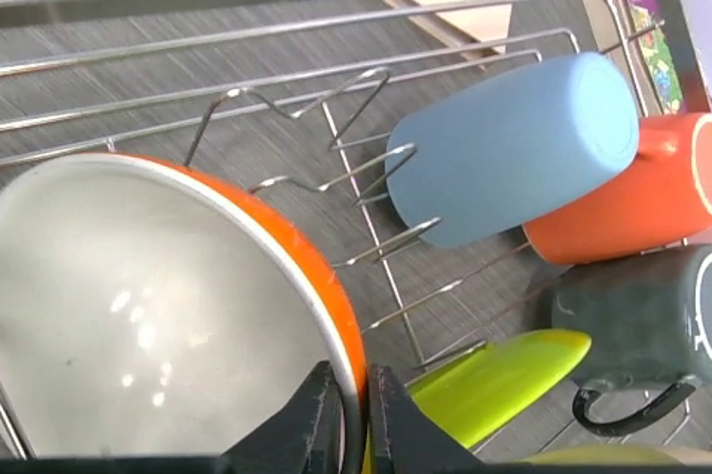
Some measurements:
On screen, is the lime green plate at (470, 397) positioned down or up compared with the small bowl at (152, 309)?
Options: down | up
Answer:
down
Is the light blue mug at (519, 144) over 3.8 cm across?
Options: No | Yes
Answer:
Yes
Is the small bowl at (152, 309) to the left or right of the light blue mug at (519, 144) in the image?
Options: right | left
Answer:
left
Measured against the lime green plate at (470, 397), does the small bowl at (152, 309) sit left or right in the frame?
Options: left | right
Answer:
left
Thinking about the small bowl at (152, 309), would the light blue mug at (519, 144) need to go farther away from the camera or closer to the camera to end up in the same spot?
Options: closer | farther
Answer:
closer
